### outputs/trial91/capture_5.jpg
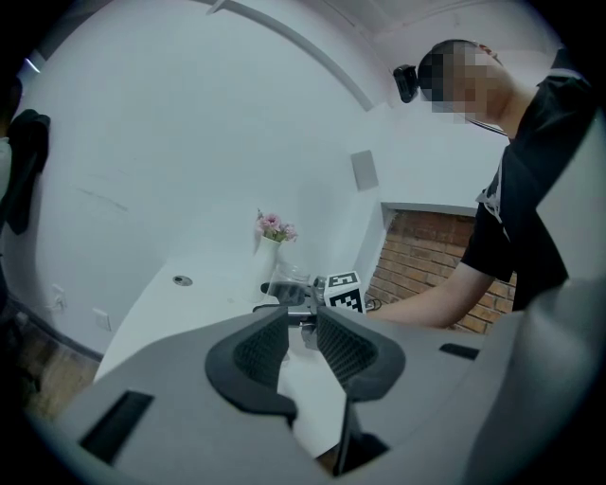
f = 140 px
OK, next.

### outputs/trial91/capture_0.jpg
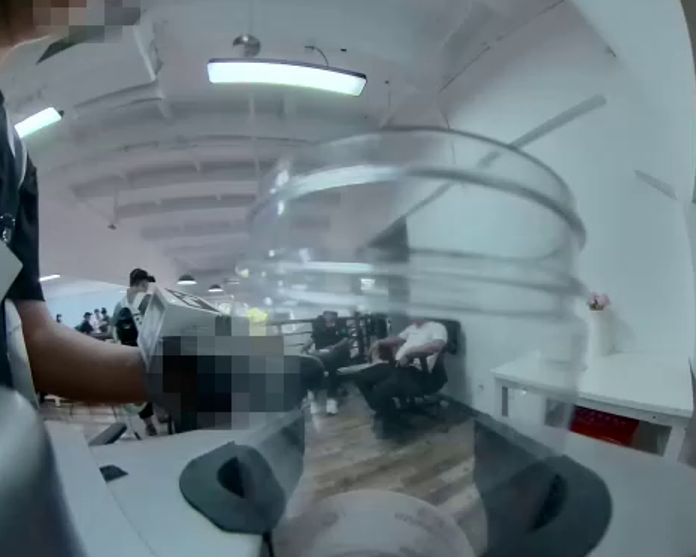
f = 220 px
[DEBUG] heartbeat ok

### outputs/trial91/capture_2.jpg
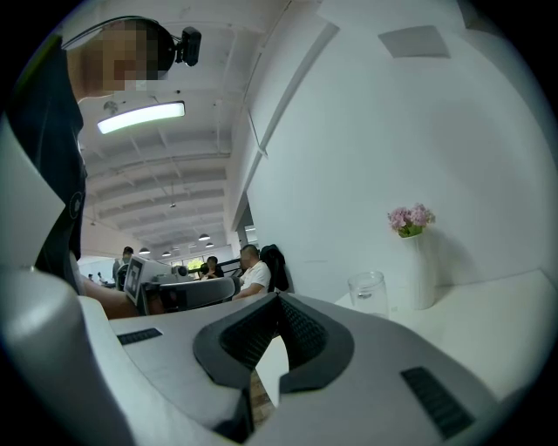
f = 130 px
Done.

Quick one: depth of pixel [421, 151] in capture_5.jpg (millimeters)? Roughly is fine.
approximately 610 mm
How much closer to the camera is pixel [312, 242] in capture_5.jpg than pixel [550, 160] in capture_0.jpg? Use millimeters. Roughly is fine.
220 mm
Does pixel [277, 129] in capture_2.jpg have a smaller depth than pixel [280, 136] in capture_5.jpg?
no
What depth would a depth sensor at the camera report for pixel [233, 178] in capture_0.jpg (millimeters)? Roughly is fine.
approximately 3775 mm
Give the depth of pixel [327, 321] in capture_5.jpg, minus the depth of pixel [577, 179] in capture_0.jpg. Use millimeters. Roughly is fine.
-721 mm
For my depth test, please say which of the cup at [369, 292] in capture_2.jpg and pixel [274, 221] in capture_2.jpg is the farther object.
pixel [274, 221] in capture_2.jpg
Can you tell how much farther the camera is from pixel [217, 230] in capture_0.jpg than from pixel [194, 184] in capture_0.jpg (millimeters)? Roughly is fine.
approximately 1310 mm
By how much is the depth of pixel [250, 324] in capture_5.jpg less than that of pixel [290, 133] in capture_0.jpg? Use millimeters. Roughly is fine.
2567 mm
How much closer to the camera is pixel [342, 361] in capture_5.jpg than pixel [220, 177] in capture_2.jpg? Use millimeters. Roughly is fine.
3320 mm
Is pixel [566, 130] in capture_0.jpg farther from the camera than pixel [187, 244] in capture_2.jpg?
no
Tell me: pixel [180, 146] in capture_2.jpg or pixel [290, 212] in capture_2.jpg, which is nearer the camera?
pixel [290, 212] in capture_2.jpg
